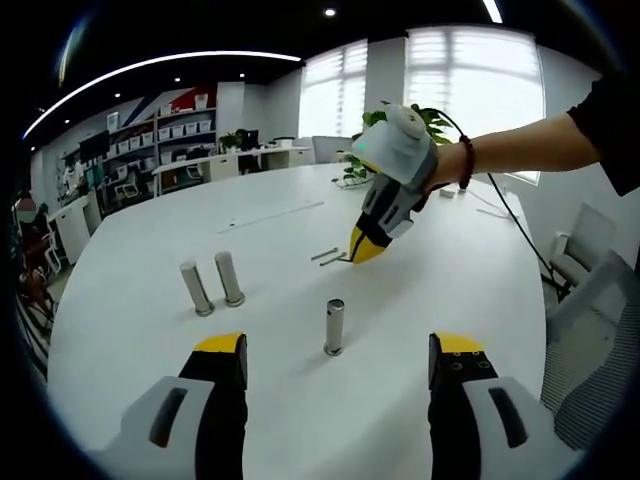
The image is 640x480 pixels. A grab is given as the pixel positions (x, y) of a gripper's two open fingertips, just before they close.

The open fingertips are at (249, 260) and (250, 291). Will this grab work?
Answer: No

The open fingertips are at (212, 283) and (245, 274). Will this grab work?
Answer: Yes

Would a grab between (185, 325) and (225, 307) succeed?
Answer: No

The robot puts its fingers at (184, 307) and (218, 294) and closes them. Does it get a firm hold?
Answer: No

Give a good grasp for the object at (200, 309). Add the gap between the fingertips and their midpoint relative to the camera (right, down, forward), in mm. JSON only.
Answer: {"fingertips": [[180, 294], [211, 281]], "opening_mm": 41, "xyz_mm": [-152, 50, 196]}

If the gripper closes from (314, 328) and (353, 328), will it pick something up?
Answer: Yes

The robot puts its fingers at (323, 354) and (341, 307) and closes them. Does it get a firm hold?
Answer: Yes

